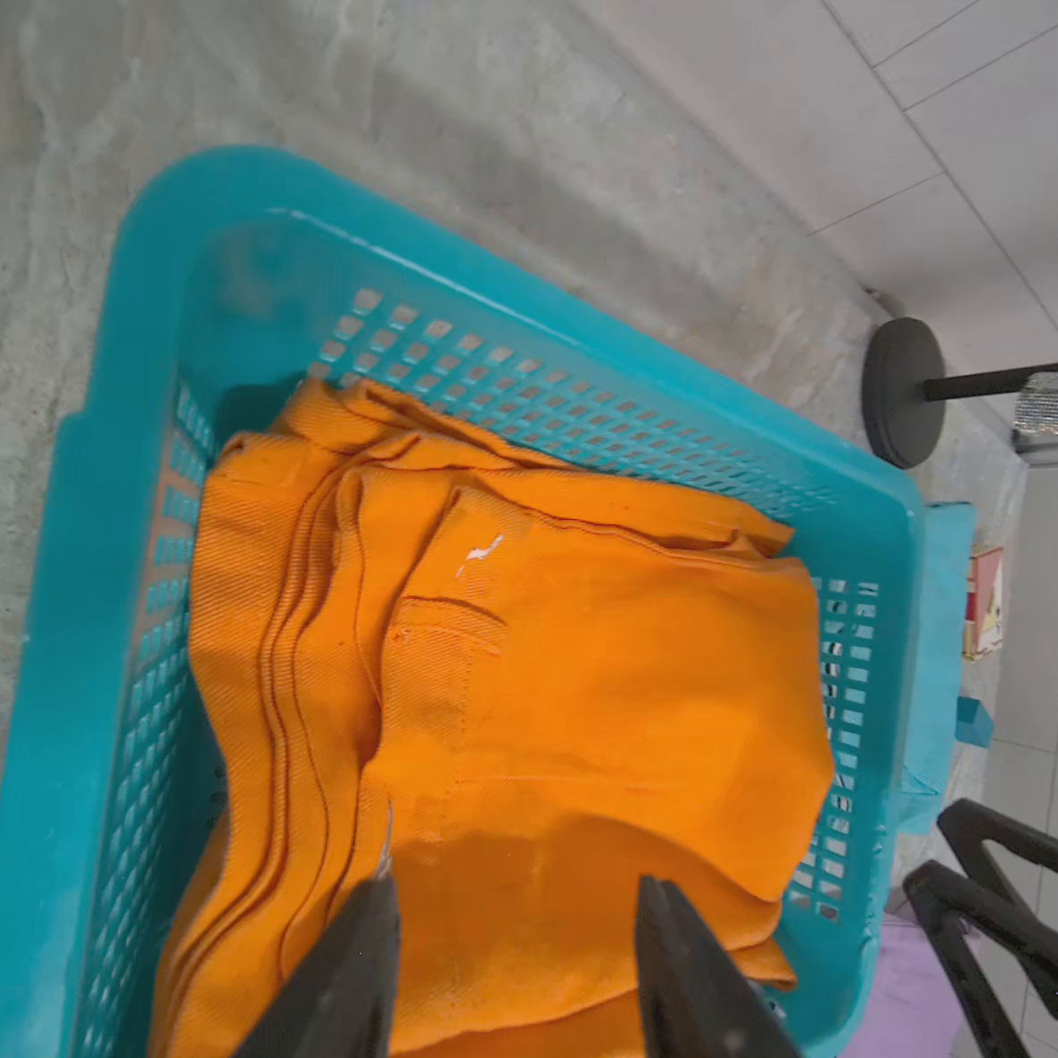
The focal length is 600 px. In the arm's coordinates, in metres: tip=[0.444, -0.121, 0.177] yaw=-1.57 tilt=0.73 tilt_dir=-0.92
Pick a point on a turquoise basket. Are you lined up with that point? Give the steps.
Turquoise basket: at (278, 276)
Where the gripper would land if lowered vertically: (314, 694)
Gap right in the picture ≈ -0.017 m
Gap up in the picture ≈ 0.109 m
Picture right, in the arm's axes = (cos(yaw), sin(yaw)) = (cos(-1.57), sin(-1.57)) = (0.001, -1.000)
Picture up, in the arm's axes = (-sin(yaw), cos(yaw)) = (1.000, 0.001)
Move = gap right × picture right + gap up × picture up = -0.017 × (0.001, -1.000) + 0.109 × (1.000, 0.001) = (0.109, 0.017) m
Target = tip + move = (0.444, -0.121) + (0.109, 0.017) = (0.553, -0.104) m
Distance to move = √(0.109² + 0.017²) = 0.110 m
Lined up (within 0.02 m)? 0.110 ≥ 0.02, so no
